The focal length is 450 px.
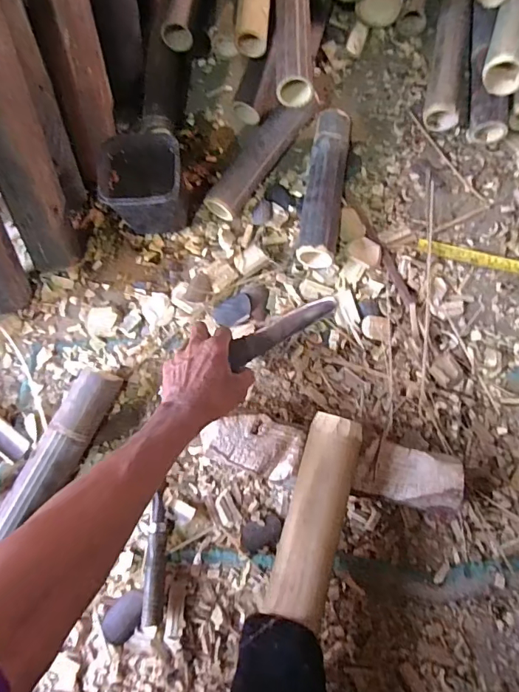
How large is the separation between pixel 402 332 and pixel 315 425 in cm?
21.4

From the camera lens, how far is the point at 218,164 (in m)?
0.743

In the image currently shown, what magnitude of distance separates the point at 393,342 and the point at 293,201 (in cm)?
27.5

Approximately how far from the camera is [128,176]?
2.094 ft

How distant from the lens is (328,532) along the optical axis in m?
0.517

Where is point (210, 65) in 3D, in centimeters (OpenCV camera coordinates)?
(-9.3, -53.2, 79.2)

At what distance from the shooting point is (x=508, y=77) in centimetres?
62.3

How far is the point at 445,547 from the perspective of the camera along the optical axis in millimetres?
603

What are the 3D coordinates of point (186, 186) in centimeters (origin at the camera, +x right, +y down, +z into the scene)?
(-12.1, -26.9, 72.3)

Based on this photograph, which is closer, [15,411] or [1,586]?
[1,586]

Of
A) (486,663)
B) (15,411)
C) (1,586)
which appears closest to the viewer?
(1,586)

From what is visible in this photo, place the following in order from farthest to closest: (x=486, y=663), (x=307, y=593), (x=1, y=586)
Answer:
(x=486, y=663), (x=307, y=593), (x=1, y=586)

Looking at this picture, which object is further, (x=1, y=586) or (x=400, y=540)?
(x=400, y=540)

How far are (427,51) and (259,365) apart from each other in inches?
25.61

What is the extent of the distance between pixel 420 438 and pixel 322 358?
0.555 feet

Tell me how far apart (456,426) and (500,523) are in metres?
0.128

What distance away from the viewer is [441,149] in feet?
2.387

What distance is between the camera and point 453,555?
598 millimetres

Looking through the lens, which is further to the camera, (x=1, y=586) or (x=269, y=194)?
(x=269, y=194)

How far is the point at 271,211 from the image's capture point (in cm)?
70.5

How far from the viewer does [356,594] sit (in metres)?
0.587

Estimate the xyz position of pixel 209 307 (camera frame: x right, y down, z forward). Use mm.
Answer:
(-76, -62, 681)

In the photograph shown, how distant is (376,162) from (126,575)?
2.324ft
